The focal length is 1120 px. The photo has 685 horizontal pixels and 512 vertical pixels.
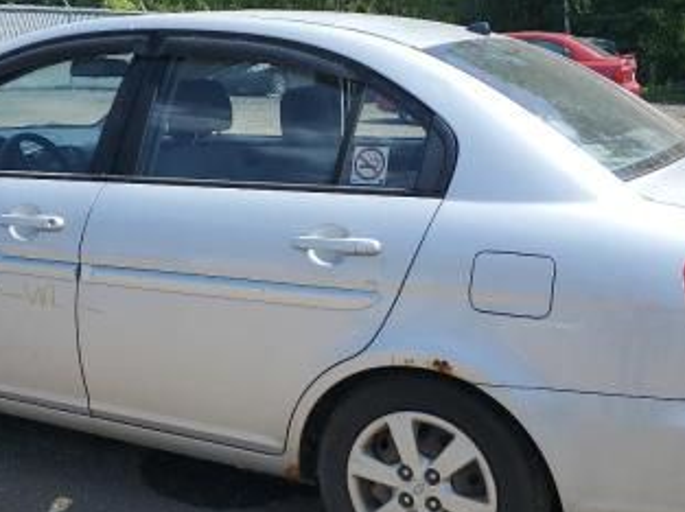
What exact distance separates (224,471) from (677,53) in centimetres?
2787

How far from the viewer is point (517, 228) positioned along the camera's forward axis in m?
3.17

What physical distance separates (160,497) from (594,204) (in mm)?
1936

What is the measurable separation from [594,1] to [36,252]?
97.0ft

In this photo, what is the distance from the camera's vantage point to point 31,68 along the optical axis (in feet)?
13.5

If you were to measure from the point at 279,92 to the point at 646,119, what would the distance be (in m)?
1.33

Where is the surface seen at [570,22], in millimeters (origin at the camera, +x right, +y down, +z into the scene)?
(6441, -6612, 32722)

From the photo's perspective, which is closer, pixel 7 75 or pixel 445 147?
pixel 445 147

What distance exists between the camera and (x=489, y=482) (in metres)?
3.26

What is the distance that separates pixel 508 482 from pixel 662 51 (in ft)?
94.4

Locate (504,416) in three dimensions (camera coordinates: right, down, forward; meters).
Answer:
(0.46, 0.46, 3.23)

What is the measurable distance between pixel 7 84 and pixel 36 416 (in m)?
1.26

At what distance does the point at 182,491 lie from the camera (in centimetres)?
414

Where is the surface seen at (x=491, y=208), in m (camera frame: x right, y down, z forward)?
(0.42, -0.13, 3.24)

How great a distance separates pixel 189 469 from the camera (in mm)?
4346

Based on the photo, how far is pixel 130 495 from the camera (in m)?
4.07

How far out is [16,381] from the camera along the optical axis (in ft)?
13.1

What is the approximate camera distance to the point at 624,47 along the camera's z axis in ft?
101

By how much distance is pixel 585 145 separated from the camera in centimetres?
342

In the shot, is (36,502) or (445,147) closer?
(445,147)

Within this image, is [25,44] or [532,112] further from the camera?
[25,44]
